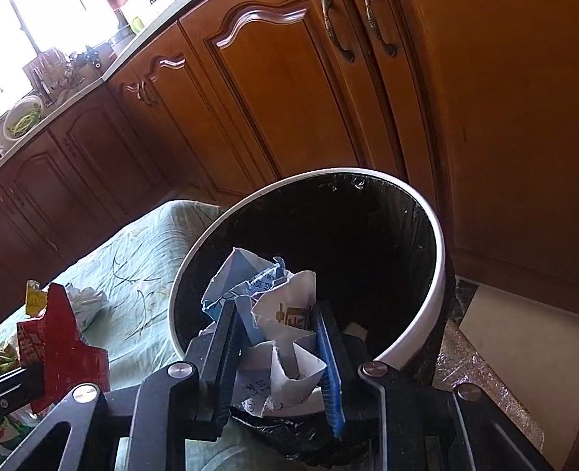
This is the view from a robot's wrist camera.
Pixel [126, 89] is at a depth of 111.0cm.
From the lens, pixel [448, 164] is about 46.6cm away.
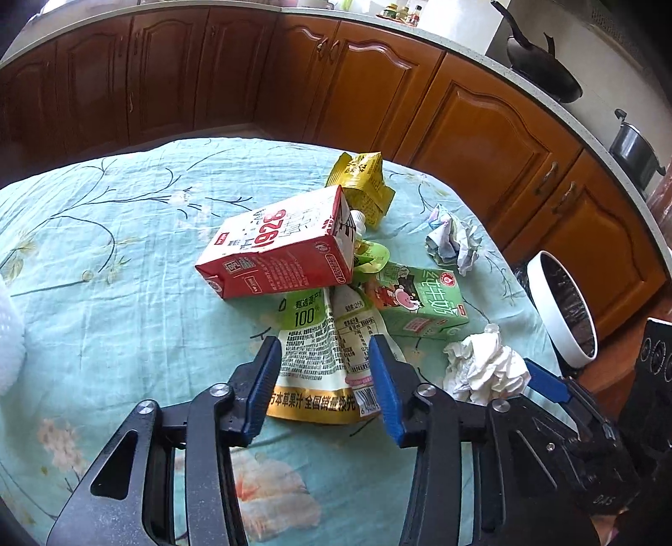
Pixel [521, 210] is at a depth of 52.5cm.
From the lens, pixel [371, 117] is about 75.4cm away.
